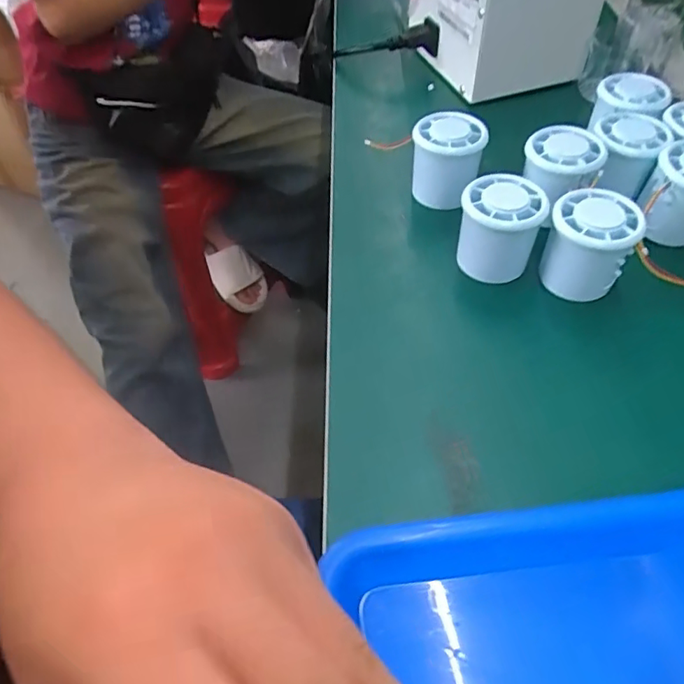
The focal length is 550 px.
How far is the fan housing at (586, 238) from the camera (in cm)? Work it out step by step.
Opposite edges: (590, 188), (590, 301)
Actual size ≈ 7.8 cm
Size in pixels = 301 − 188 = 113 px
Distance from the camera = focal length × actual size ÷ size in pixels = 550 × 7.8 ÷ 113 = 38.0 cm
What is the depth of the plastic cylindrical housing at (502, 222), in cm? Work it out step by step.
Opposite edges: (501, 173), (501, 284)
Actual size ≈ 8.0 cm
Size in pixels = 284 − 173 = 111 px
Distance from the camera = focal length × actual size ÷ size in pixels = 550 × 8.0 ÷ 111 = 39.6 cm
